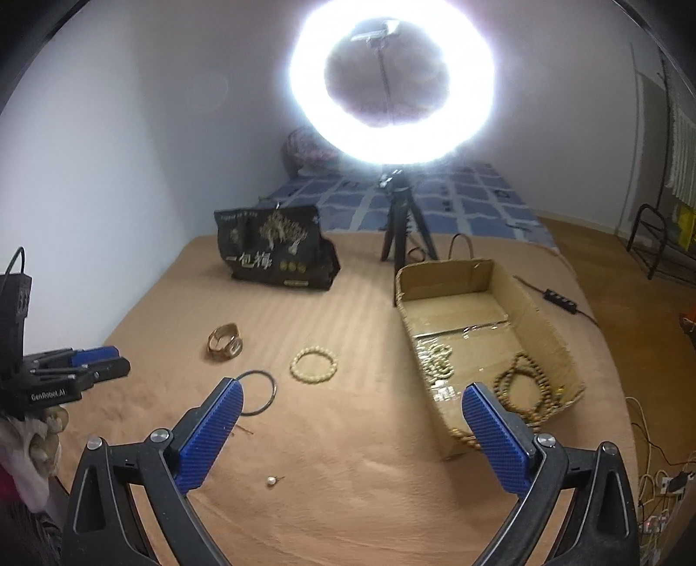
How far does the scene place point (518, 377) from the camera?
274mm

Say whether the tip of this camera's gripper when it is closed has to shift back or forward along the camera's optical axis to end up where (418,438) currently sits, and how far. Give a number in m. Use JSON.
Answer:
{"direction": "forward", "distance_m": 0.122}

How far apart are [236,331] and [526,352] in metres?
0.426

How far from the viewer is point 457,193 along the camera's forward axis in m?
0.832

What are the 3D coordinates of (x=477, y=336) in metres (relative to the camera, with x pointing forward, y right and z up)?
(0.338, 0.175, -0.048)

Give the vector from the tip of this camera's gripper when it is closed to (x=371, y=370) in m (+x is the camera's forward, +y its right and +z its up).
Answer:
(0.198, 0.025, -0.049)

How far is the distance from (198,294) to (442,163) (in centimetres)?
106.3

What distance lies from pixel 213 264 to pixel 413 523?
643mm

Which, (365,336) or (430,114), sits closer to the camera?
(430,114)

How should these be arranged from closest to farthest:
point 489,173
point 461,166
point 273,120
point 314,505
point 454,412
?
1. point 314,505
2. point 454,412
3. point 273,120
4. point 489,173
5. point 461,166

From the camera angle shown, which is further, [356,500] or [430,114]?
[430,114]

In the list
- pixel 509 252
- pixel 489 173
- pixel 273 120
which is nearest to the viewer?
pixel 509 252

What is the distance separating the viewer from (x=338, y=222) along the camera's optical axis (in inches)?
27.36

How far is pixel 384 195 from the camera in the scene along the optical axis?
33.18 inches

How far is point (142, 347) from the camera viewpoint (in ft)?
1.295

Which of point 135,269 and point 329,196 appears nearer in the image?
point 135,269

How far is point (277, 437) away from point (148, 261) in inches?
22.83

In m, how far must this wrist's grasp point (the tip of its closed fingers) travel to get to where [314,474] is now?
0.179

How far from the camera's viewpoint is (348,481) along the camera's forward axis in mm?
225

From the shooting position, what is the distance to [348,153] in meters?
0.337

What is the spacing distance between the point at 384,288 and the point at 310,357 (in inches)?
7.02

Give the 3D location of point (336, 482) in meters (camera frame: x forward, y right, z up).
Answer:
(0.224, -0.014, -0.181)

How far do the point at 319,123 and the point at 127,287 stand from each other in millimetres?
574

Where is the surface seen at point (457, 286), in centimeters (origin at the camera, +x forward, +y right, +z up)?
(40.4, 17.1, 2.6)

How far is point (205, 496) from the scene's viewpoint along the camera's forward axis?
20.8 cm

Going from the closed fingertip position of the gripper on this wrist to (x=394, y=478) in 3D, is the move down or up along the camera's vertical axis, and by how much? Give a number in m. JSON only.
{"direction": "down", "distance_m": 0.139}

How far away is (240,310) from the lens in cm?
44.7
